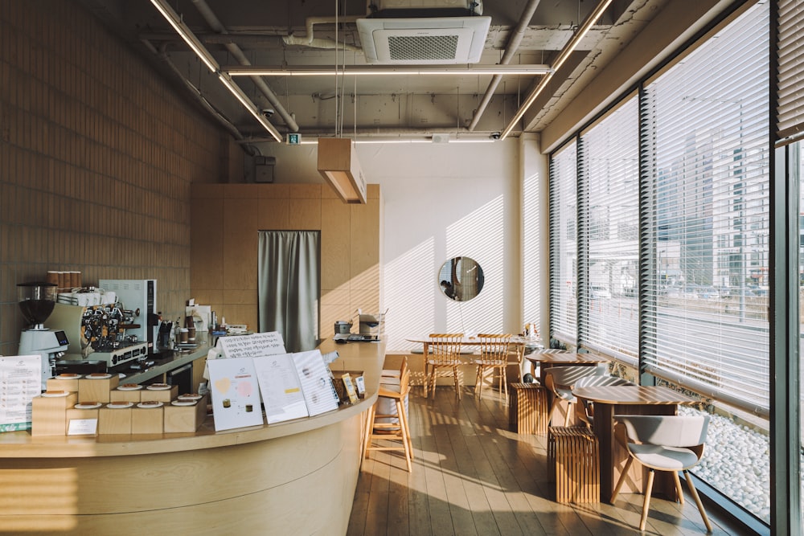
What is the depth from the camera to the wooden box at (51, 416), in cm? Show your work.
Edges: (31, 402), (76, 402)
True size across the line of sight ≈ 21.0 cm
Size in the image = 76 - 31 = 45 px
Focal length ≈ 530 px
Distance = focal length × true size / size in the image = 530 × 21.0 / 45 = 247.3 cm
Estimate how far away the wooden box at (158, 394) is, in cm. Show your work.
Edges: (140, 393), (178, 394)
True size across the line of sight ≈ 18.9 cm
Size in the image = √((178 - 140)² + (394 - 393)²) = 38 px
Distance = focal length × true size / size in the image = 530 × 18.9 / 38 = 263.6 cm
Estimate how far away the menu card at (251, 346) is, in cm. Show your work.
Edges: (216, 346), (282, 339)
True size across the line of sight ≈ 38.1 cm
Size in the image = √((282 - 216)² + (346 - 339)²) = 66 px
Distance = focal length × true size / size in the image = 530 × 38.1 / 66 = 306.0 cm
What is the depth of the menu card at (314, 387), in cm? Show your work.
Edges: (307, 351), (325, 413)
True size across the line of sight ≈ 37.0 cm
Size in the image = √((325 - 307)² + (413 - 351)²) = 65 px
Distance = focal length × true size / size in the image = 530 × 37.0 / 65 = 301.7 cm
